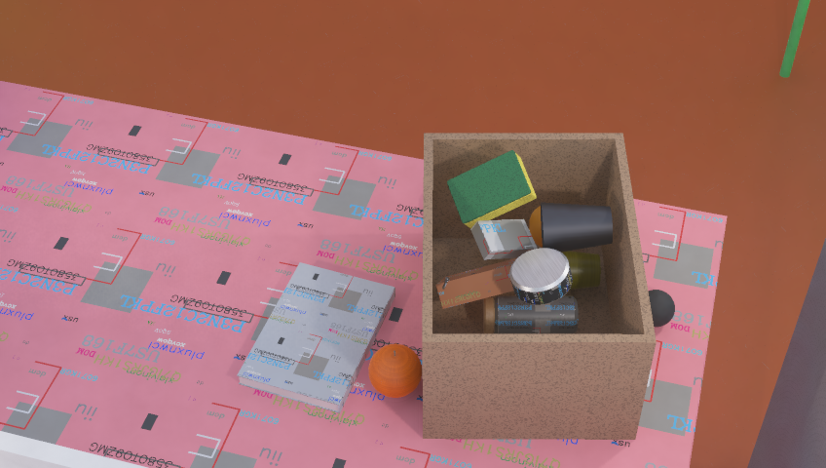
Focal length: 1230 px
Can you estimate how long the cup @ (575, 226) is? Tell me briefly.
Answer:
The longest side of the cup @ (575, 226) is approximately 0.10 m.
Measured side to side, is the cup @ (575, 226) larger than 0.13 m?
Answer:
nope
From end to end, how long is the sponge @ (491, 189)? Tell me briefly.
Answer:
At its longest, the sponge @ (491, 189) measures roughly 0.11 m.
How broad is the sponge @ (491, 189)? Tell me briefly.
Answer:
A grasp on the sponge @ (491, 189) requires a jaw opening of about 0.08 m.
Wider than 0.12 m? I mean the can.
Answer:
nope
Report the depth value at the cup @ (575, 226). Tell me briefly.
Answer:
The distance from the camera to the cup @ (575, 226) is 1.75 m.
